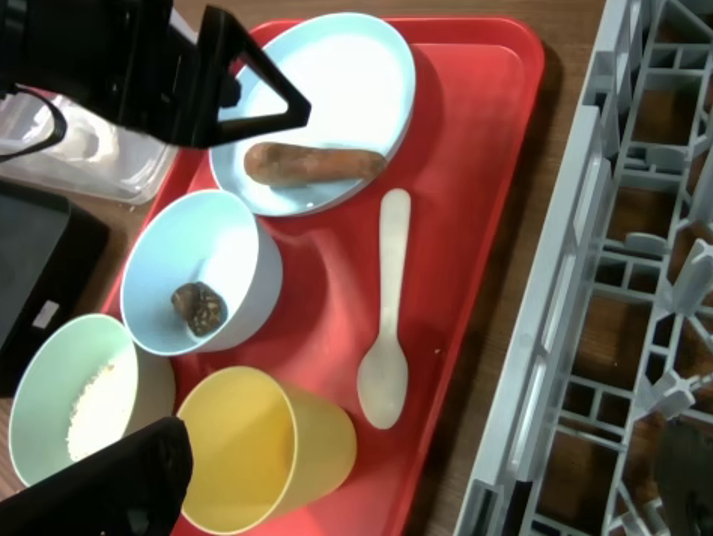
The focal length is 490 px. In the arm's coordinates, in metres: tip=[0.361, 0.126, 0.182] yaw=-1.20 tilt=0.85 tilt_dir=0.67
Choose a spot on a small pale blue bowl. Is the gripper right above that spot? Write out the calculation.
Small pale blue bowl: at (205, 243)
Spot straight below the gripper: (502, 448)
Error right in the image ~ -0.234 m
Error up in the image ~ 0.145 m
Image right, in the arm's axes = (cos(yaw), sin(yaw)) = (cos(-1.20), sin(-1.20)) = (0.362, -0.932)
Image up, in the arm's axes = (-sin(yaw), cos(yaw)) = (0.932, 0.362)
Move = error right * image right + error up * image up = -0.234 * (0.362, -0.932) + 0.145 * (0.932, 0.362) = (0.050, 0.271) m
Target = tip + move = (0.361, 0.126) + (0.050, 0.271) = (0.411, 0.397) m
Length of the move = sqrt(0.050**2 + 0.271**2) = 0.276 m
Lined up (within 0.02 m)? 0.276 >= 0.02, so no
